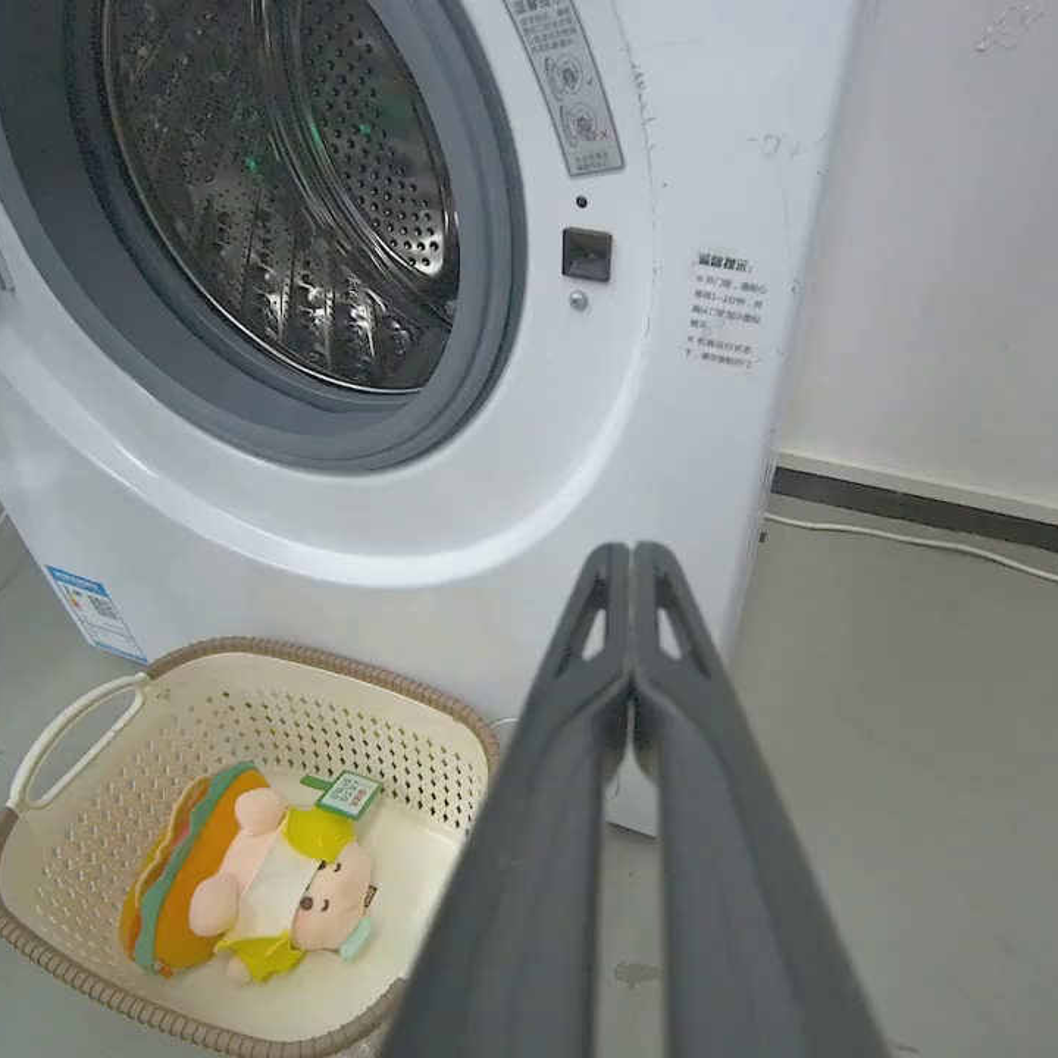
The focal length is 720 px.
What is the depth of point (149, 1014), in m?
0.36
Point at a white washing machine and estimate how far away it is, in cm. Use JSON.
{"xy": [359, 252], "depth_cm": 44.8}
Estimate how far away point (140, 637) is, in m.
0.65
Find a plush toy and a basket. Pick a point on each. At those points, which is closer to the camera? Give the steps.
Plush toy: pixel (254, 891), depth ≈ 48.6 cm
Basket: pixel (268, 703), depth ≈ 58.2 cm
Depths: 48.6 < 58.2
Answer: plush toy
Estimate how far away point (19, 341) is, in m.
0.48
